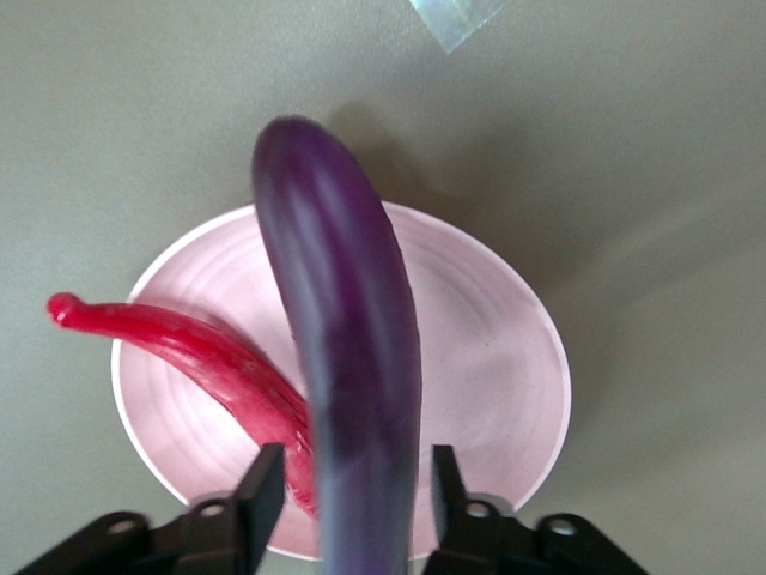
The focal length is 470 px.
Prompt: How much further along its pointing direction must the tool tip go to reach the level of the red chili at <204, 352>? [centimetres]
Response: 3 cm.

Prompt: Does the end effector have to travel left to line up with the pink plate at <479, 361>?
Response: No.

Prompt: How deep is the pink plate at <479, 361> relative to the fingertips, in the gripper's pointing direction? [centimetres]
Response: 4 cm.

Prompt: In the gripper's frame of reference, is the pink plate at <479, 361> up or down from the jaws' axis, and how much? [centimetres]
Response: Up by 3 cm.

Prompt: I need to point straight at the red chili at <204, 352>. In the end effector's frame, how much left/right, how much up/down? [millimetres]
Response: Left by 65 mm, then up by 35 mm.

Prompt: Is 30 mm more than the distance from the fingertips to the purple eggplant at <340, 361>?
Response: No.

